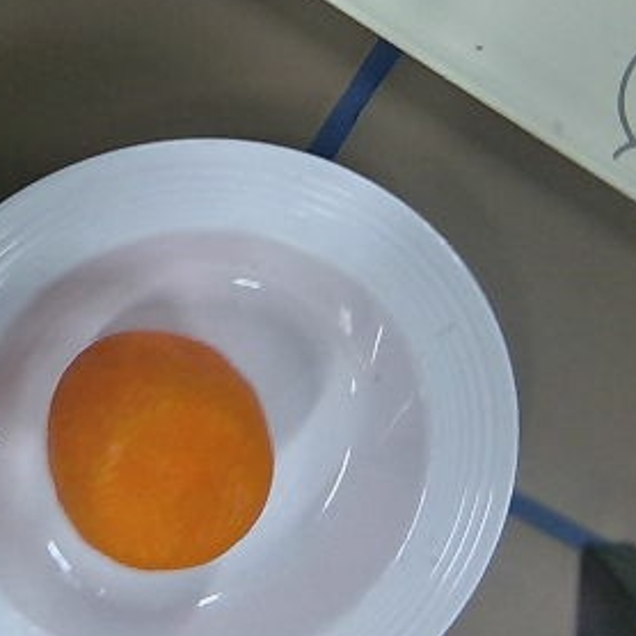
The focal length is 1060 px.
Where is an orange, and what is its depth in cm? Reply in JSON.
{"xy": [159, 428], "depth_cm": 30.9}
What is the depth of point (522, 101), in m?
0.38
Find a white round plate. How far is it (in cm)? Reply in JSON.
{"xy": [264, 252], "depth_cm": 35.2}
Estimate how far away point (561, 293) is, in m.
0.40
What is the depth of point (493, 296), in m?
0.40
